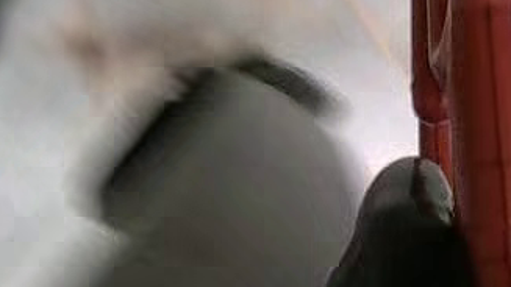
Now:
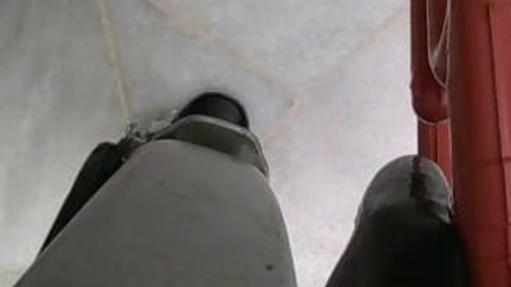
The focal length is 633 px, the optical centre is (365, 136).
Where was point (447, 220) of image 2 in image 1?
on the gripper
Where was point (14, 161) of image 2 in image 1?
out of view
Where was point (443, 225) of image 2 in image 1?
on the gripper
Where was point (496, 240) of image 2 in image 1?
on the gripper
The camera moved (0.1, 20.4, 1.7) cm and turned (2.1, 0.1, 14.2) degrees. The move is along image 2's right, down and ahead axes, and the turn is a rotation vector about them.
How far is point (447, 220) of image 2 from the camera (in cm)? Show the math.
Same point in image 1: it moves with the camera, so can't triangulate
Depth ≈ 6.4 cm
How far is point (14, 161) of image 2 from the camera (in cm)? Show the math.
Same point in image 1: out of view, so can't triangulate
Depth ≈ 57.3 cm
